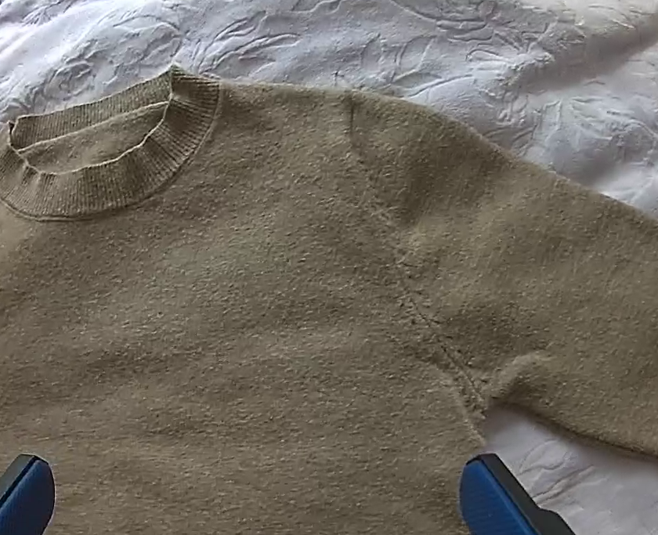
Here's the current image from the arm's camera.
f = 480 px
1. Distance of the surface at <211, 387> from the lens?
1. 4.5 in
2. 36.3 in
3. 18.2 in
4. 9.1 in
4
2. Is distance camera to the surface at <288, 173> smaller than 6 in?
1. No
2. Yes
1
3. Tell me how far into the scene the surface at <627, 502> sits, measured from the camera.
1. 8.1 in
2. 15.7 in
1
